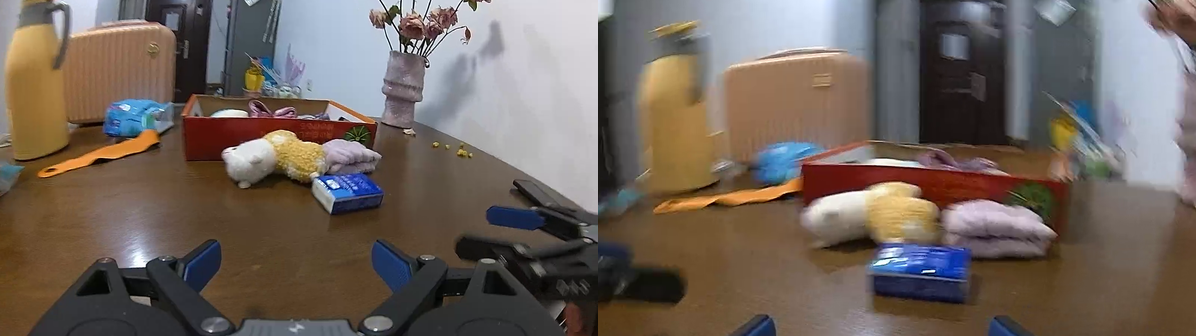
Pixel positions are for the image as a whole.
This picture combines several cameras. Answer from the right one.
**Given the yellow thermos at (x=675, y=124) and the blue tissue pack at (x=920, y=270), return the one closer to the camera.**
blue tissue pack

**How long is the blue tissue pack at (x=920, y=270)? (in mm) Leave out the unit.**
76

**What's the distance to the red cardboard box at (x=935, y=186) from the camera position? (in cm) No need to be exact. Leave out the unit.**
44

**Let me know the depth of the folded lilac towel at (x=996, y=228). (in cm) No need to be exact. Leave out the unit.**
36

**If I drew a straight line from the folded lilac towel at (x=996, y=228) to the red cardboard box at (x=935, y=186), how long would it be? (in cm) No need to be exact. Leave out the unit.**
10

